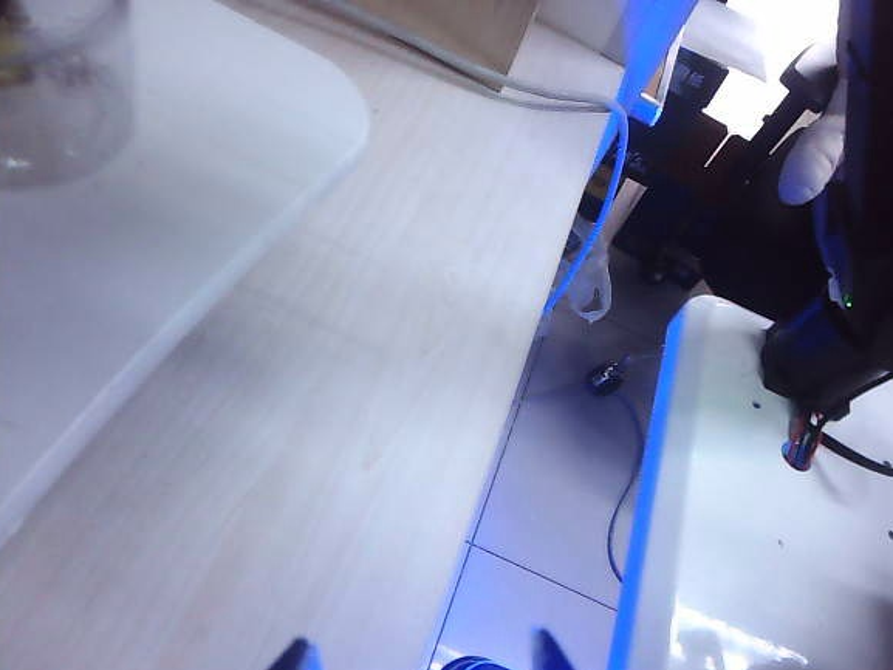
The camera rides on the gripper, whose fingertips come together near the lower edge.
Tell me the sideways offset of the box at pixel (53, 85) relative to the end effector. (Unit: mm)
left 186 mm
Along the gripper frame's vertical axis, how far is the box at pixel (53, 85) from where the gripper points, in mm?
up 40 mm
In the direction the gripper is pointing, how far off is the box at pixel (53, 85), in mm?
264 mm
